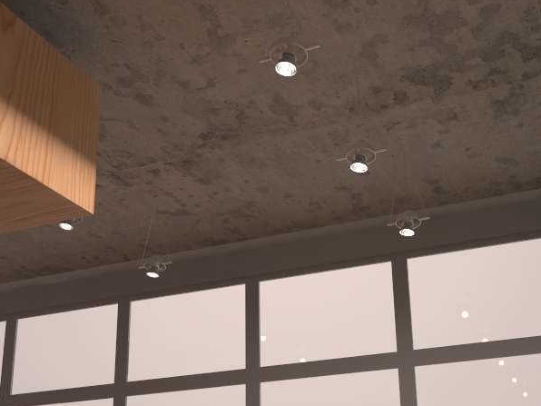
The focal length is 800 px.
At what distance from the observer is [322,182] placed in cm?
473

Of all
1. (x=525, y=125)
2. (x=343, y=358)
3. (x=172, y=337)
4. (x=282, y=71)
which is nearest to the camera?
(x=282, y=71)

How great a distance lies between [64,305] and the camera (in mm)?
5965

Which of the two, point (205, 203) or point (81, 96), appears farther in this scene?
point (205, 203)

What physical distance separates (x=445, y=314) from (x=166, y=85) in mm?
2180

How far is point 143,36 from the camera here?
3452mm

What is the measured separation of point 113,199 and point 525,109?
95.5 inches

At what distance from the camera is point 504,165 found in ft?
15.0

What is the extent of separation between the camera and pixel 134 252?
5.74m

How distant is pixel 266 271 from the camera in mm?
5333

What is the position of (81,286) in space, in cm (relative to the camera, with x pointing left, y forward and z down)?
(140, 592, 62)

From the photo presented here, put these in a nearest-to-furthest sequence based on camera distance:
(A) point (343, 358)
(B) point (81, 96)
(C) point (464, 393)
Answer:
(B) point (81, 96), (C) point (464, 393), (A) point (343, 358)

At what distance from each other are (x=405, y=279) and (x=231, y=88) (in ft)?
5.98

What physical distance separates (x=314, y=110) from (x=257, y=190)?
37.3 inches

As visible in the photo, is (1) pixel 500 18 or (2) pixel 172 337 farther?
(2) pixel 172 337

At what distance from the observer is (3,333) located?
612 centimetres

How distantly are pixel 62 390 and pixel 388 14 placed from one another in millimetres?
3729

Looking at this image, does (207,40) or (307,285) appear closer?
(207,40)

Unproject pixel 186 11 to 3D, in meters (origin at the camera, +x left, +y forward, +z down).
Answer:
(0.33, 3.30, -0.76)

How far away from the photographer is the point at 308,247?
527 cm

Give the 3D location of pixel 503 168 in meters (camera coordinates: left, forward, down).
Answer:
(-1.33, 4.59, -0.19)

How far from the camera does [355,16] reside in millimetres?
3343

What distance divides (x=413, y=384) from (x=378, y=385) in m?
0.22
